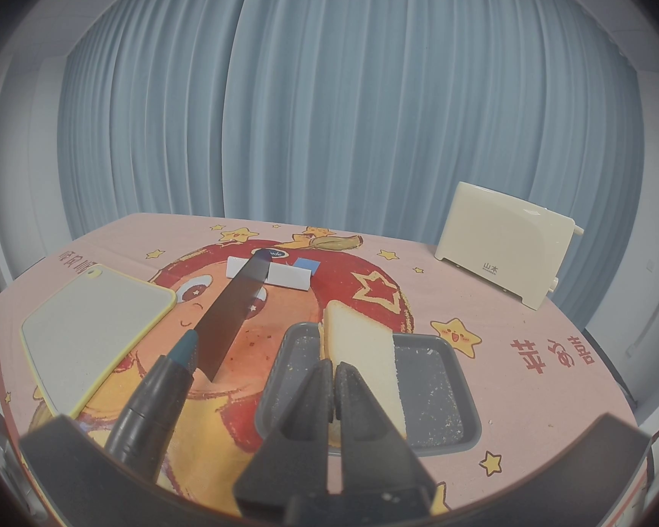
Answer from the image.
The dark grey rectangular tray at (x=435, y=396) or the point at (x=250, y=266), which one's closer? The dark grey rectangular tray at (x=435, y=396).
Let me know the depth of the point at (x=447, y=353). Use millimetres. 158 millimetres.
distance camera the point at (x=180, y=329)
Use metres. 0.166 metres.
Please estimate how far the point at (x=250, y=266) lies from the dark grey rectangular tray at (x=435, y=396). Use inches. 7.8 inches.
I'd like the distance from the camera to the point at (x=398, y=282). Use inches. 11.2 inches.
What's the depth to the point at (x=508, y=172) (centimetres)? 69.6 centimetres.
